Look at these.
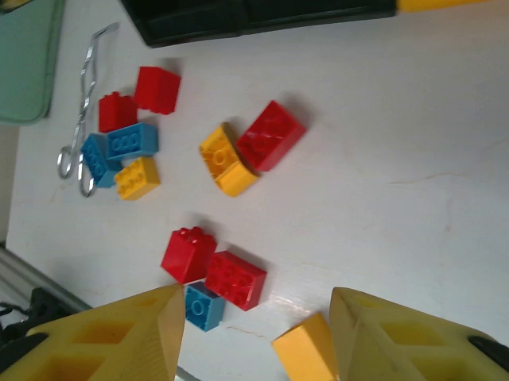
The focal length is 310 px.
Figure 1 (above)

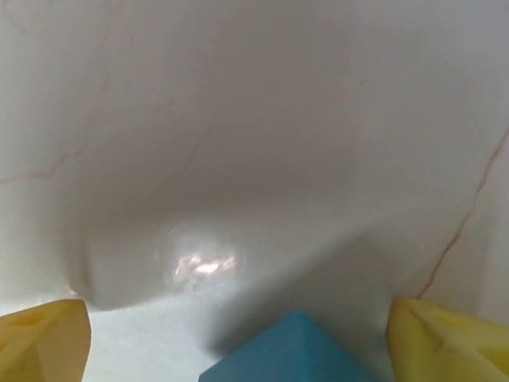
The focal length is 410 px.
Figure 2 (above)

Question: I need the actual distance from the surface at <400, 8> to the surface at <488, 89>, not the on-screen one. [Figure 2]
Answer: ~22 millimeters.

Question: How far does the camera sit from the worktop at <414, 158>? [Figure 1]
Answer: ~208 millimeters.

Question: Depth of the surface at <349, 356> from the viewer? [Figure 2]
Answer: ~97 millimeters.

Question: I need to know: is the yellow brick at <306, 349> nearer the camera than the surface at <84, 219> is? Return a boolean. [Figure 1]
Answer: True

